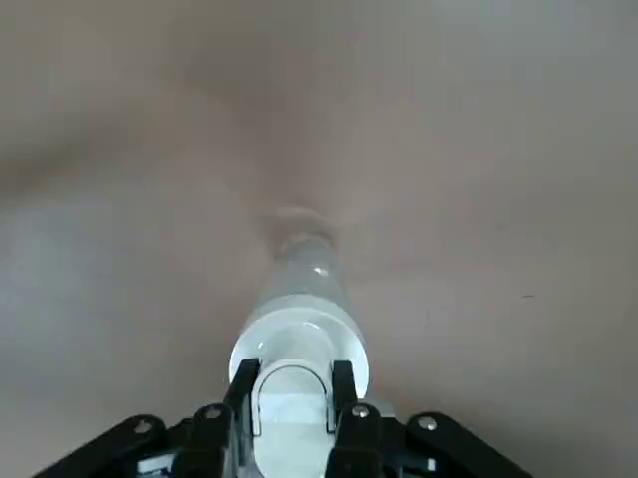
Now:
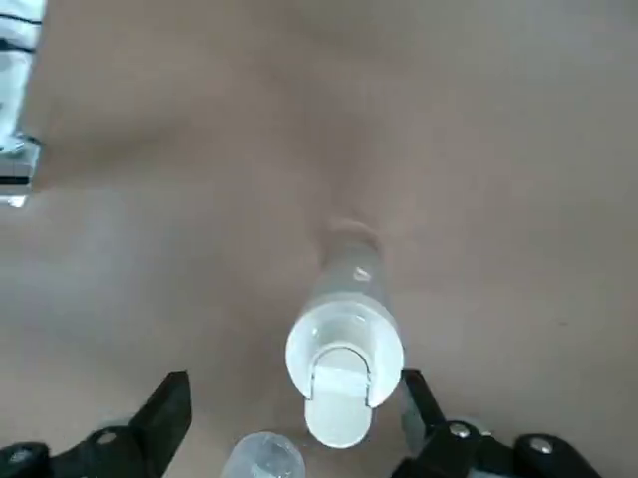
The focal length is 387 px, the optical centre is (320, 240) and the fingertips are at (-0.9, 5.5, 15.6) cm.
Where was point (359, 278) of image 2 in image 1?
[310, 276]
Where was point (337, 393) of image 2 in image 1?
[290, 423]
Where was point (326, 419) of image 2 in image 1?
[279, 458]
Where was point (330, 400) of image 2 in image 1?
[282, 433]
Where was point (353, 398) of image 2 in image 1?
[310, 426]
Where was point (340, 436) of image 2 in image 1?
[297, 474]
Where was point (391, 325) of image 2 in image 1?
[349, 328]
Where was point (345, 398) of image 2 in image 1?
[300, 428]
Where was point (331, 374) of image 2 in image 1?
[281, 401]
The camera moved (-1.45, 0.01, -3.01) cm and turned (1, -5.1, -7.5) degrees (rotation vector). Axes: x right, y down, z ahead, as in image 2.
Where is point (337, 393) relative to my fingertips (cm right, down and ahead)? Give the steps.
In image 1: (290, 423)
Lens distortion: small
With the camera's turn undone = (290, 423) rotated by (-1, 5.1, 7.5) degrees = (300, 427)
Parallax in x = 300 - 337 = -37 px
Pixels from centre = 300 - 320 = -20 px
Depth = (focal length * move right - pixels from centre * move ahead) / parallax = (387 * (-1.45) - (-20) * (-3.01)) / (-37) = (-561.15 - 60.2) / (-37) = -621.35 / (-37) = 16.8 cm
Right of the camera = (x - centre x) * depth / focal length = (337 - 320) * 16.8 / 387 = 0.7 cm
Down from the camera = (y - centre y) * depth / focal length = (393 - 240) * 16.8 / 387 = 6.6 cm
Offset = (right, down, depth) - fingertips = (0.7, 6.6, 16.8) - (-0.9, 5.5, 15.6) = (1.6, 1.1, 1.2) cm
If I closed now, would that point be between the fingertips? maybe
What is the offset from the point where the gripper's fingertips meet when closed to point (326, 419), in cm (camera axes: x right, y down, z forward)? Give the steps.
In image 1: (279, 458)
Lens distortion: small
With the camera's turn undone = (279, 458) rotated by (-1, 5.1, 7.5) degrees = (285, 460)
Parallax in x = 285 - 326 = -41 px
Pixels from centre = 285 - 320 = -35 px
Depth = (focal length * move right - pixels from centre * move ahead) / parallax = (387 * (-1.45) - (-35) * (-3.01)) / (-41) = (-561.15 - 105.35) / (-41) = -666.5 / (-41) = 16.3 cm
Right of the camera = (x - centre x) * depth / focal length = (326 - 320) * 16.3 / 387 = 0.3 cm
Down from the camera = (y - centre y) * depth / focal length = (419 - 240) * 16.3 / 387 = 7.5 cm
Offset = (right, down, depth) - fingertips = (0.3, 7.5, 16.3) - (-0.9, 5.5, 15.6) = (1.2, 2.0, 0.7) cm
If I closed now, would that point be between the fingertips? no
